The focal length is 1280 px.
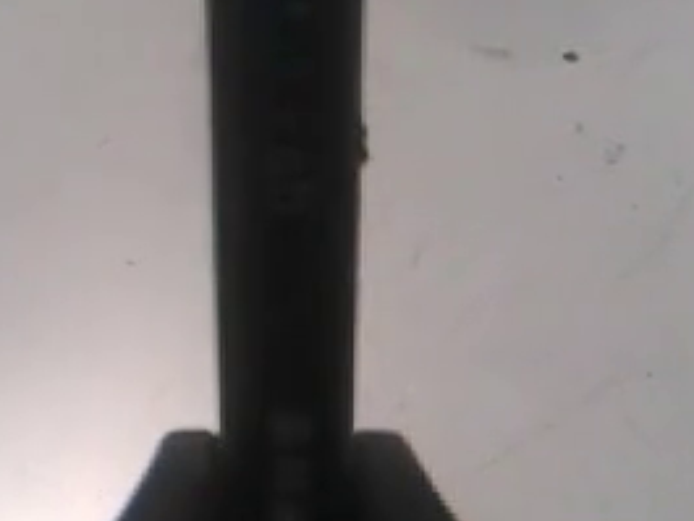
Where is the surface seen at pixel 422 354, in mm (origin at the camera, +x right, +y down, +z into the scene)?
(11, 14, 189)

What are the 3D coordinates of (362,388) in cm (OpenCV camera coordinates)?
(0.2, 1.9, 19.7)

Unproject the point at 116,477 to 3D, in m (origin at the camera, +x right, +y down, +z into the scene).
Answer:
(-0.041, 0.039, 0.230)

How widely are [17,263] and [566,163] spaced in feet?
0.291

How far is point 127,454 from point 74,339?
0.090 feet

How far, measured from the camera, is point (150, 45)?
164mm

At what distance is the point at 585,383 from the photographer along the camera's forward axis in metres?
0.184

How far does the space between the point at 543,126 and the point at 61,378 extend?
9.9 centimetres

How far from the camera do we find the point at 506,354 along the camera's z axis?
18.4cm

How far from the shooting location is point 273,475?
102 mm

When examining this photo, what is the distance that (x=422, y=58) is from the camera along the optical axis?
155 millimetres

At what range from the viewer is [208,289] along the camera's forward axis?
0.192 m

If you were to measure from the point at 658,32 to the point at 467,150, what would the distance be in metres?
0.029

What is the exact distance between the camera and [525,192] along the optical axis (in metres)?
0.164

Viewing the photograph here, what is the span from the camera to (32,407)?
22.3cm

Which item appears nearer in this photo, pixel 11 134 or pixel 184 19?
pixel 184 19

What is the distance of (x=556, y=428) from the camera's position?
19.2 centimetres

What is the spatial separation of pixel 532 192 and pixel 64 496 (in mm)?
118

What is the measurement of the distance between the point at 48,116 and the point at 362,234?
0.154 ft
